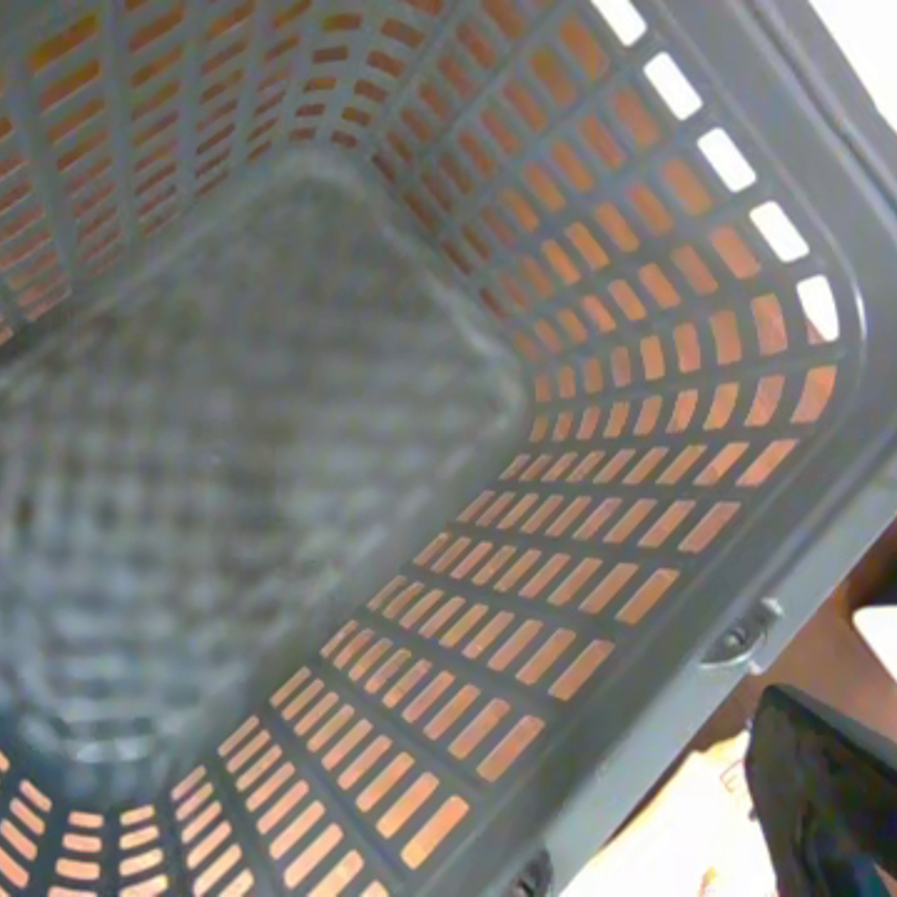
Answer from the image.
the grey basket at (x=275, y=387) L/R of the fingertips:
Left.
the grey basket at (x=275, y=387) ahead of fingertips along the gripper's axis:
37 cm.
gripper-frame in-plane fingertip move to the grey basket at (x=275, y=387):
Left 5 cm, then down 10 cm.
